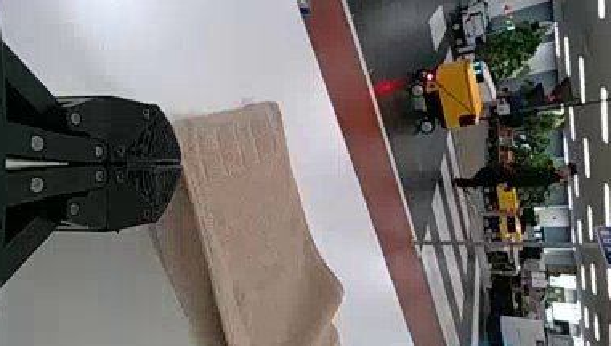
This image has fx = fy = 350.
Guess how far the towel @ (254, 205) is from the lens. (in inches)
From where the picture was taken, the towel @ (254, 205) is about 15in away.

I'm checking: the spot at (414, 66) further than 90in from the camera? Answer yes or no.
yes

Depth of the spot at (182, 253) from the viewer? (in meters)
The camera sees the spot at (182, 253) at a depth of 0.32m.

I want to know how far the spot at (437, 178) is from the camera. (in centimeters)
In this image, the depth of the spot at (437, 178) is roughly 514cm.

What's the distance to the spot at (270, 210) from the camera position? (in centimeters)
The spot at (270, 210) appears at a camera distance of 41cm.

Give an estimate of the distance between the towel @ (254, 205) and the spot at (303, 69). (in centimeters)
The straight-line distance between the towel @ (254, 205) and the spot at (303, 69) is 26cm.

